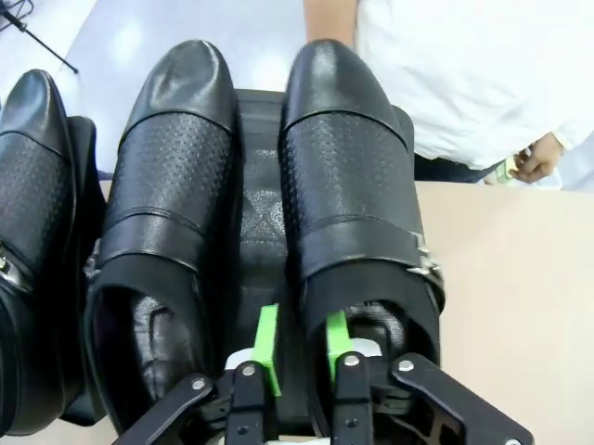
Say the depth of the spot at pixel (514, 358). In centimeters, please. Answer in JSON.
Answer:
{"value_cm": 30.2}
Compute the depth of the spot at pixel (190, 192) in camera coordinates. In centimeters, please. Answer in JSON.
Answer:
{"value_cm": 16.7}
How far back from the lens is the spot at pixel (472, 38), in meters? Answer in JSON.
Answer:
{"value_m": 0.286}
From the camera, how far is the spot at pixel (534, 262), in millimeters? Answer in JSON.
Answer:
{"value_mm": 337}
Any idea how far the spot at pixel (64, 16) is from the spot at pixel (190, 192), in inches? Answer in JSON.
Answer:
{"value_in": 101.7}
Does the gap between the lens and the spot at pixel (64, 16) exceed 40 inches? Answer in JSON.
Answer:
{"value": true}
